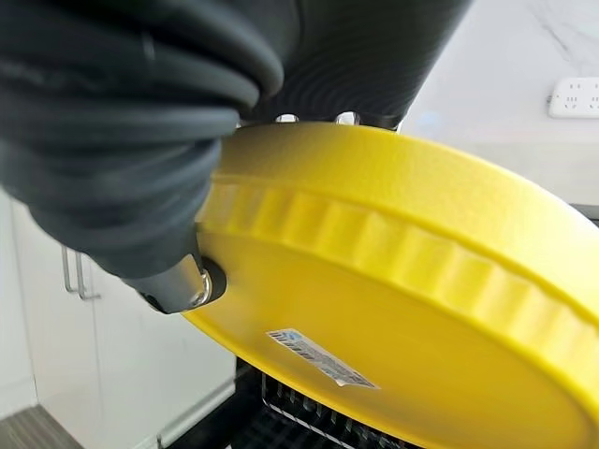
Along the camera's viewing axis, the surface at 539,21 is 58.5 cm out.
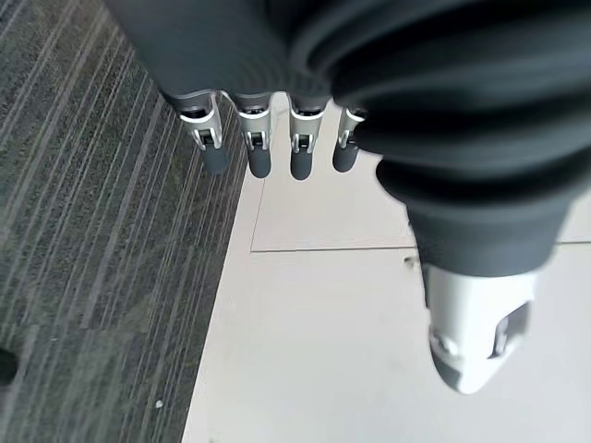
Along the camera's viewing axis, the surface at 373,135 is 5.7 cm out.
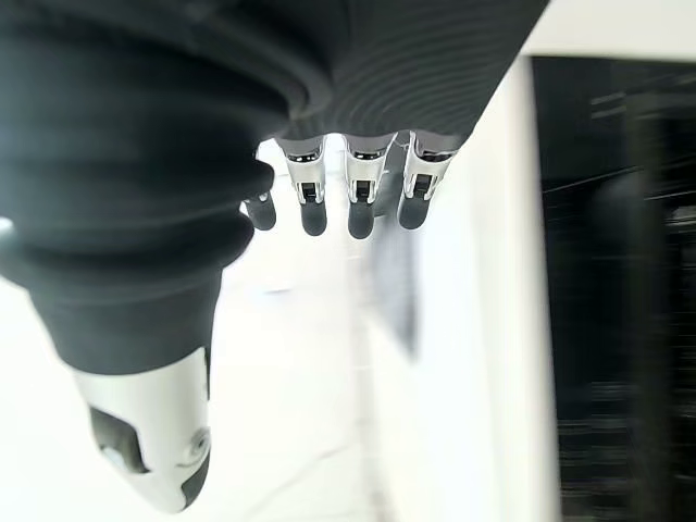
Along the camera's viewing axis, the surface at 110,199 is 5.0 cm out.
